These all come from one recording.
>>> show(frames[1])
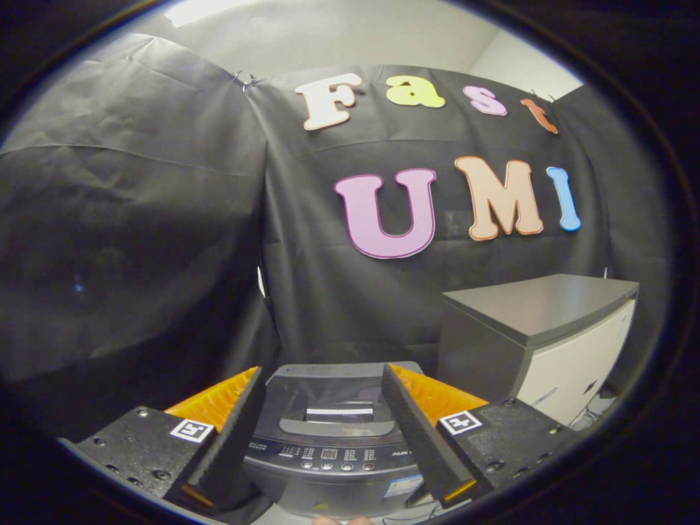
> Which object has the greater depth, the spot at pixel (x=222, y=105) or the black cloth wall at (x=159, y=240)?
The spot at pixel (x=222, y=105)
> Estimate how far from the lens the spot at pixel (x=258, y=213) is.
About 0.403 m
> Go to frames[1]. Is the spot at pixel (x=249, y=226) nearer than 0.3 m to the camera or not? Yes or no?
No
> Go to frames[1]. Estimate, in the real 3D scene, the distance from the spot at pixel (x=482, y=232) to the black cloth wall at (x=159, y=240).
About 0.504 m
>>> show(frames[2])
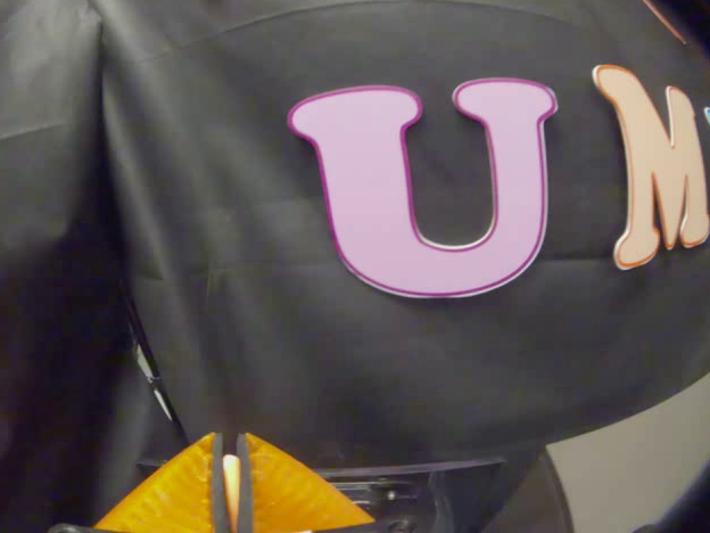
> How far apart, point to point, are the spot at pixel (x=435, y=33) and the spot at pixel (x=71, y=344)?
About 0.566 m
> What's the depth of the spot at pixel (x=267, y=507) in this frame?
About 0.080 m
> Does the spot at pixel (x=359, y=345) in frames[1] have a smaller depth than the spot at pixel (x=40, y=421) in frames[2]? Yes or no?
No
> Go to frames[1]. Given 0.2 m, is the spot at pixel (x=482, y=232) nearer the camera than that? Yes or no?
No
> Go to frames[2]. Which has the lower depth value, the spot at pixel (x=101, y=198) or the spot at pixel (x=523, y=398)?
The spot at pixel (x=101, y=198)
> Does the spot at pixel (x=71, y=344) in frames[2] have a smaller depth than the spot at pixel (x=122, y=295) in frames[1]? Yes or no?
No
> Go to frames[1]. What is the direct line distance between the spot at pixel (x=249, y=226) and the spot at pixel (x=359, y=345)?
About 0.311 m
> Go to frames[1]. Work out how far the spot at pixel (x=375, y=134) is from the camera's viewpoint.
About 0.358 m
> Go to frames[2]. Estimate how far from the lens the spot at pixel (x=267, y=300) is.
About 0.486 m
